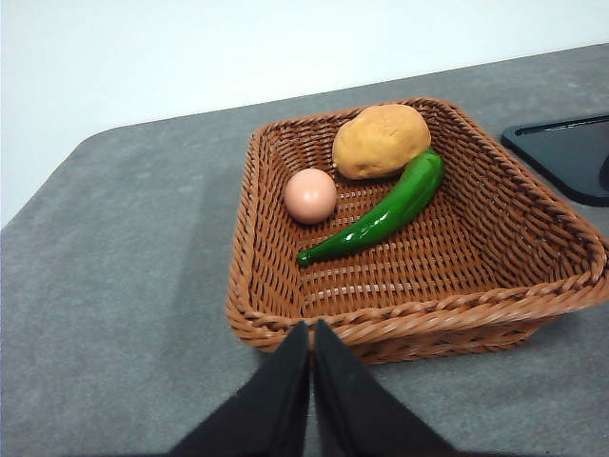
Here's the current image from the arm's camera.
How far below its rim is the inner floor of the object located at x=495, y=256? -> 5.4cm.
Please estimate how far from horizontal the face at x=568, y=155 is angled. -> 2°.
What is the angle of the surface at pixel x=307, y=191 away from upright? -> 60°.
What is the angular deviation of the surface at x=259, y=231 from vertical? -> 23°.
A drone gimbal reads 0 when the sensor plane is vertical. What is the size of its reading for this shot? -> 33°.
